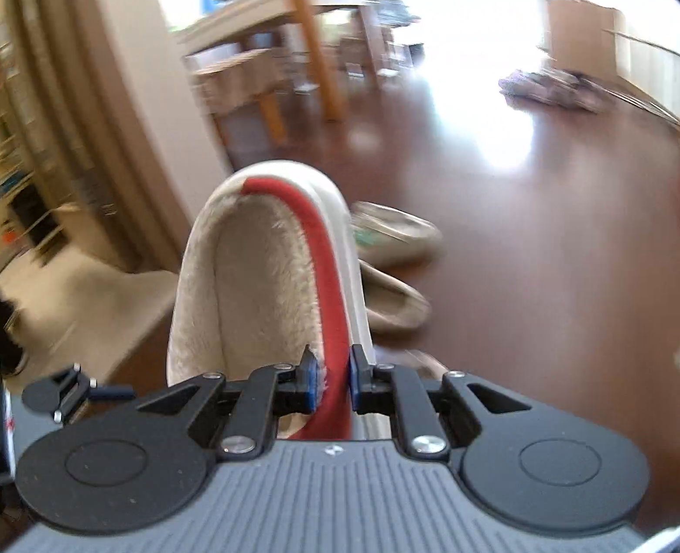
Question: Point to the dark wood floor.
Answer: 538,262

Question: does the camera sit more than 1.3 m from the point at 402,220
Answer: no

